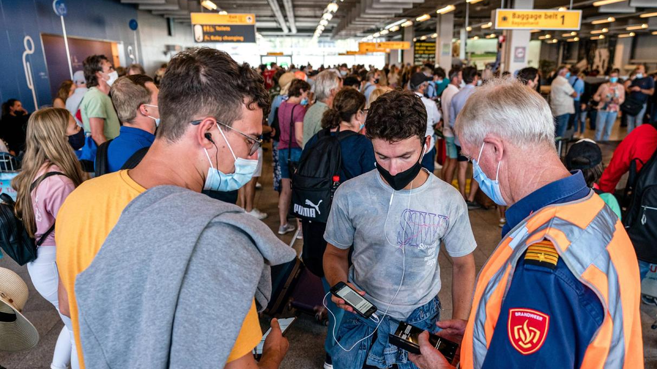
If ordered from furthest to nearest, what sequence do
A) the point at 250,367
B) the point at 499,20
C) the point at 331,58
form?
the point at 331,58, the point at 499,20, the point at 250,367

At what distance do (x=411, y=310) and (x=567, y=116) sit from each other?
9.19 meters

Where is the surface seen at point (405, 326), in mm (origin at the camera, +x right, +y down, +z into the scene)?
(277, 513, 1518)

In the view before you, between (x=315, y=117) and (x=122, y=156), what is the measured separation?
2256 mm

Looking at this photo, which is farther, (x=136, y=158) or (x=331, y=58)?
(x=331, y=58)

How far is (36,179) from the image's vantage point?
2.37 metres

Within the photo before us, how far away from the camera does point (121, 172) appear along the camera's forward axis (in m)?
1.08

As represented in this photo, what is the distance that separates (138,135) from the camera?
2.88 meters

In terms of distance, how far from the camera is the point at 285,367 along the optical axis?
2.88 meters

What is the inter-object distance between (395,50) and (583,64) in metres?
13.2

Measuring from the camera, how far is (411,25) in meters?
27.1

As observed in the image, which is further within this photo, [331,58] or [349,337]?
[331,58]

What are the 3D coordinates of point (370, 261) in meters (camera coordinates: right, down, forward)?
(0.18, 0.34, 1.86)

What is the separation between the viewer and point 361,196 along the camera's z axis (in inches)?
72.6

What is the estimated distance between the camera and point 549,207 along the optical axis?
1070mm

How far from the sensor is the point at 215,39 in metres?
11.5

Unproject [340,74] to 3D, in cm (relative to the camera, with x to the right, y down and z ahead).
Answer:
(34, -327, 1240)

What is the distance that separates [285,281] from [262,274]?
233cm

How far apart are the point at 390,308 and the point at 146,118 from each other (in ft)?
7.26

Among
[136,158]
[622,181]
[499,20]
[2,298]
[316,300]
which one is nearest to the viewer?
[2,298]

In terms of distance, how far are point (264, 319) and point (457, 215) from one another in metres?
2.11

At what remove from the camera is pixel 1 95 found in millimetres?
7924
